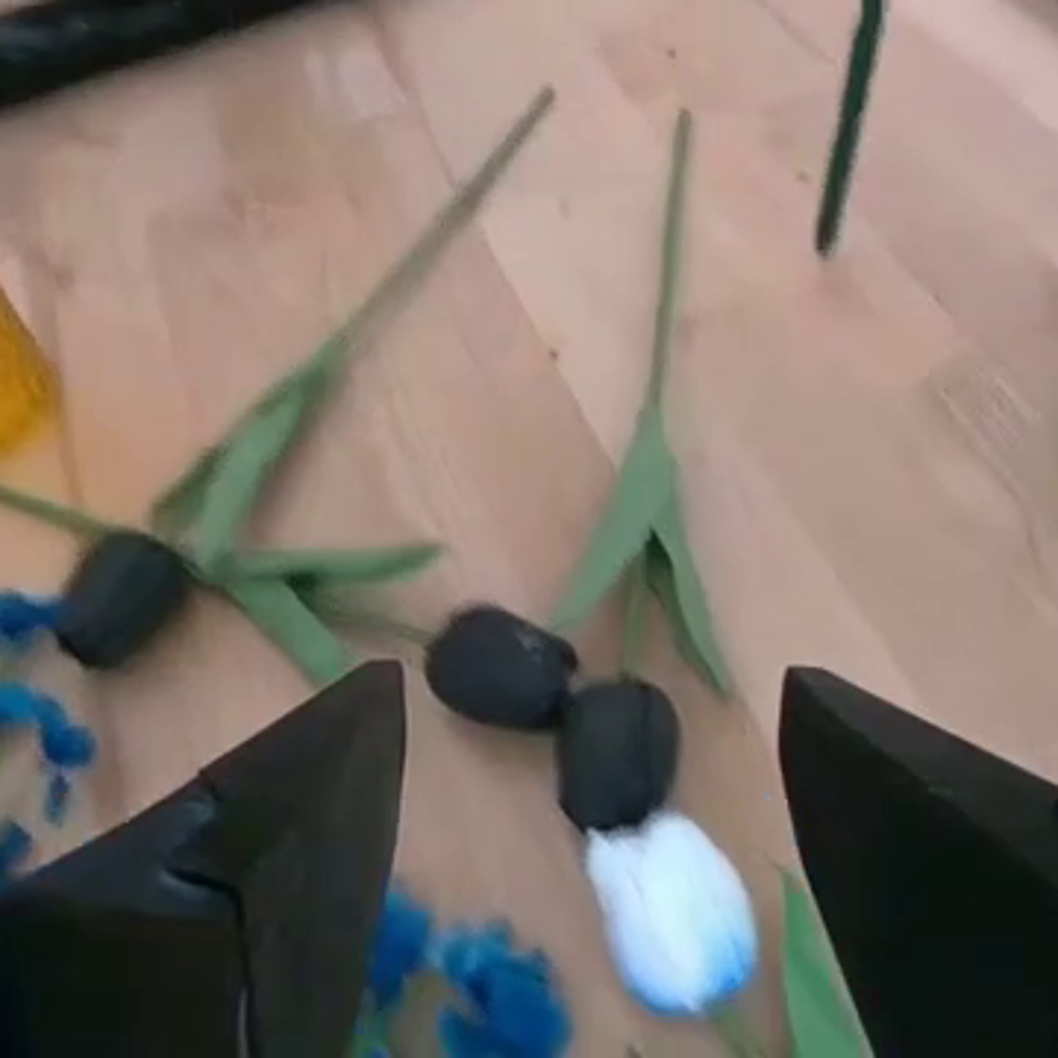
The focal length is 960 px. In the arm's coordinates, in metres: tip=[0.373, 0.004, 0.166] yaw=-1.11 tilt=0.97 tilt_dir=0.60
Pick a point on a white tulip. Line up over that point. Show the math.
White tulip: at (668, 909)
Where the gripper would land: (672, 942)
Error right in the picture ≈ 0.000 m
Error up in the picture ≈ 0.008 m
Picture right, in the arm's axes = (cos(yaw), sin(yaw)) = (cos(-1.11), sin(-1.11)) = (0.445, -0.896)
Picture up, in the arm's axes = (-sin(yaw), cos(yaw)) = (0.896, 0.445)
Move = error right × picture right + error up × picture up = 0.000 × (0.445, -0.896) + 0.008 × (0.896, 0.445) = (0.007, 0.004) m
New position = tip + move = (0.373, 0.004) + (0.007, 0.004) = (0.380, 0.008) m
Distance to move = √(0.007² + 0.004²) = 0.008 m
Lined up before moving (within 0.02 m)? 0.008 < 0.02, so yes
